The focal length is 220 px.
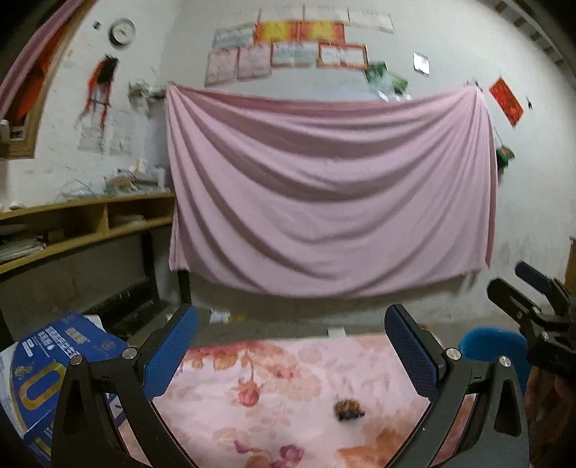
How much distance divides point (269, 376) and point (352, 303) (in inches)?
39.17

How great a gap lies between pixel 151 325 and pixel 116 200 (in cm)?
74.1

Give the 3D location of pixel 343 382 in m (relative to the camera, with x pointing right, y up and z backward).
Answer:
(0.069, -0.179, -0.237)

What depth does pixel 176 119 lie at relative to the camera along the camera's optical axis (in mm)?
946

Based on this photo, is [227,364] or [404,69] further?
[404,69]

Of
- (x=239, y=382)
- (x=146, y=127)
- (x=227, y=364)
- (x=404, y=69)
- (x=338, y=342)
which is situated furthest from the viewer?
(x=146, y=127)

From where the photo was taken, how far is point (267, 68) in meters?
0.94

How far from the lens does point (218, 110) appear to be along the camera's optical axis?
37.51 inches

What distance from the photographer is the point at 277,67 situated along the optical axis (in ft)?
3.08

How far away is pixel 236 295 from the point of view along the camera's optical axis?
1.22 meters

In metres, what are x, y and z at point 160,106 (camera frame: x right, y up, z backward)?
(-0.827, 0.879, -1.045)

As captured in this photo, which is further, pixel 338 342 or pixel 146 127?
pixel 146 127

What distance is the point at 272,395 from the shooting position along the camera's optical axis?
21.1cm

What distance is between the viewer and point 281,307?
47.27 inches

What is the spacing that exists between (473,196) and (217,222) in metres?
1.35

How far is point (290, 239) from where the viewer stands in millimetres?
1030

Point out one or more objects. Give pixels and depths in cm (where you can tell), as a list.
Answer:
- hanging pink sheet [331,194]: 100.0 cm
- small dark brown scrap [347,410]: 18.5 cm
- blue carton [54,364]
- flowered cloth [288,378]: 24.2 cm

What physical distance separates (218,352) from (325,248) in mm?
808
